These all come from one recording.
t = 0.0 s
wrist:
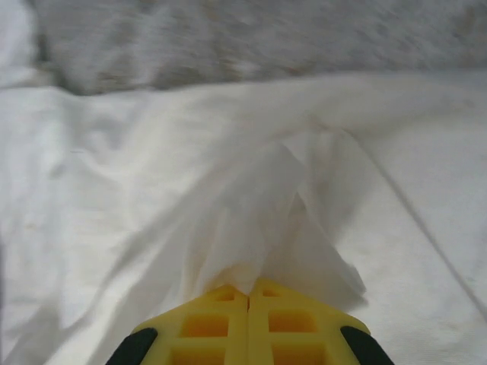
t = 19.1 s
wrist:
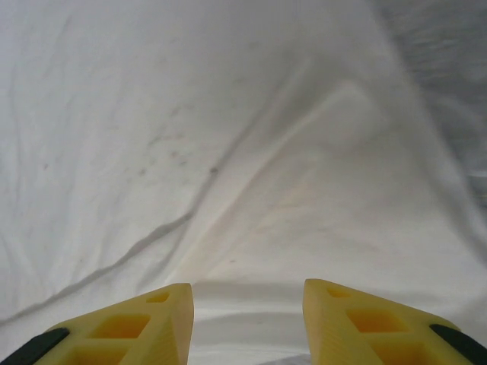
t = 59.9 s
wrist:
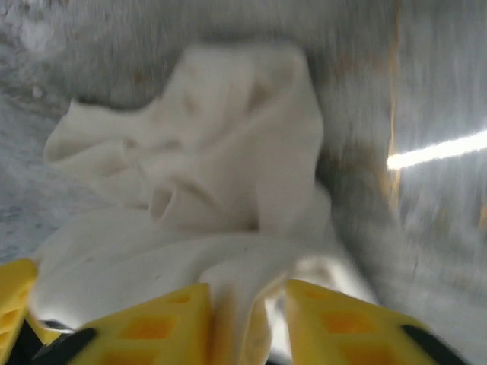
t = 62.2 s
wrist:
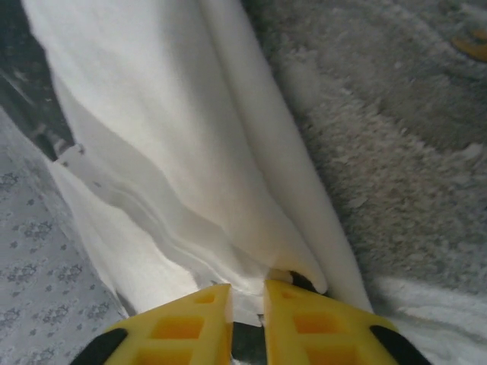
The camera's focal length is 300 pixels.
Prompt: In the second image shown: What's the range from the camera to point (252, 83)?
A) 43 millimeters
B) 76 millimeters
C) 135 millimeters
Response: C

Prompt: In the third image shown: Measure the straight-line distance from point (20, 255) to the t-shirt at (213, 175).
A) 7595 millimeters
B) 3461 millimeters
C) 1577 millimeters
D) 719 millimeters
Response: D

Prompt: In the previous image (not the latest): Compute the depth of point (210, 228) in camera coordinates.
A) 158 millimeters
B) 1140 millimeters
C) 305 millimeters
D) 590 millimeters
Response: A

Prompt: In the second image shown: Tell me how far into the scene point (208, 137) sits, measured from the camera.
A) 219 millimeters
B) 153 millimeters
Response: B

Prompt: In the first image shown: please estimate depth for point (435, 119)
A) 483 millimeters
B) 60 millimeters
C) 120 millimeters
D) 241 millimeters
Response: C

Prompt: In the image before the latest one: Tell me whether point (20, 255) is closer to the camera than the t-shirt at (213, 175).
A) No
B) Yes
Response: A

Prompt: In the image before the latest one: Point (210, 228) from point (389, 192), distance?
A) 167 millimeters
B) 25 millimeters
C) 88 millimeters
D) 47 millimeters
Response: C

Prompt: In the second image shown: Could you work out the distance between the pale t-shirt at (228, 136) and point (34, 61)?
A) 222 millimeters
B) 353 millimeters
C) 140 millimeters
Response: C

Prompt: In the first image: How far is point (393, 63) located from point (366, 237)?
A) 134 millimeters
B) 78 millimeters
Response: B

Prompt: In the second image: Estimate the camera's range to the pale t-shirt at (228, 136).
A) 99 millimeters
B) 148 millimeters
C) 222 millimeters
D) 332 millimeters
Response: B

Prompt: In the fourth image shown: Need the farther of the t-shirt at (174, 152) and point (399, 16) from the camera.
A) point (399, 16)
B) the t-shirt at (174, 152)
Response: B

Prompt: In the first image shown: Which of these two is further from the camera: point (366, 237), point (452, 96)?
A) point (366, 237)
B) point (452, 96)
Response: A

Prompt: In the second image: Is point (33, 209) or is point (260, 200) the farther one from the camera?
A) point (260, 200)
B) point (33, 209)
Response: B

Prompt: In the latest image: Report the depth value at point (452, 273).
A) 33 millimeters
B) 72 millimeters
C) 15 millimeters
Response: B

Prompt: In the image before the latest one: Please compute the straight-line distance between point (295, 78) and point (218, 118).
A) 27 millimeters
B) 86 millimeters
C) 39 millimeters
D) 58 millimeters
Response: C

